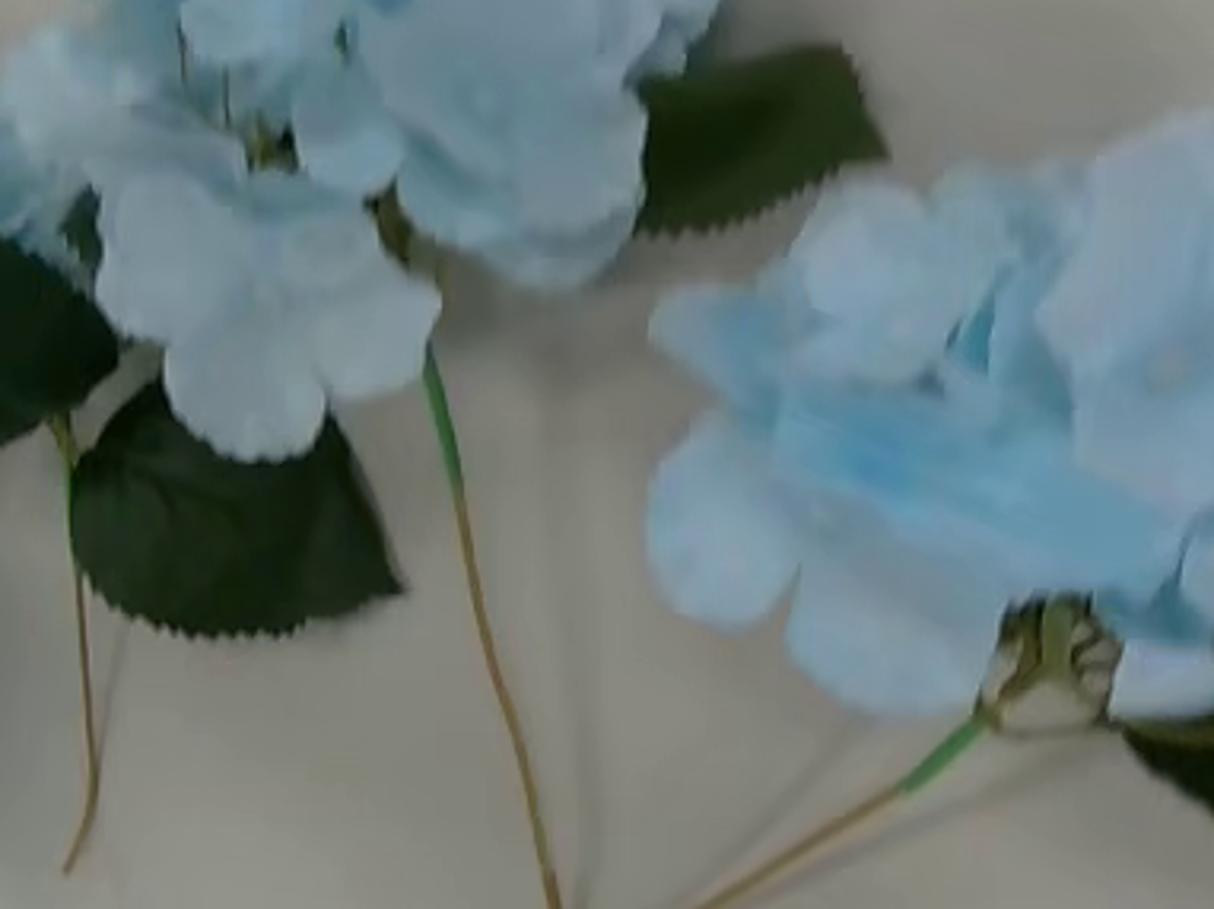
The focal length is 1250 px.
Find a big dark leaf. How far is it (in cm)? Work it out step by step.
Location: (157, 522)
Edge pixels: (75, 489), (386, 556)
Size in the image = √((386 - 75)² + (556 - 489)²) = 318 px
Real size ≈ 9.7 cm
Distance = focal length × real size / size in the image = 1250 × 9.7 / 318 = 38.1 cm
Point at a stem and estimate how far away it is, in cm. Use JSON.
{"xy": [554, 897], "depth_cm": 37.2}
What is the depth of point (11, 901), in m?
0.55
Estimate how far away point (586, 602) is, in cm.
34.0
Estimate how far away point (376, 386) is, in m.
0.24
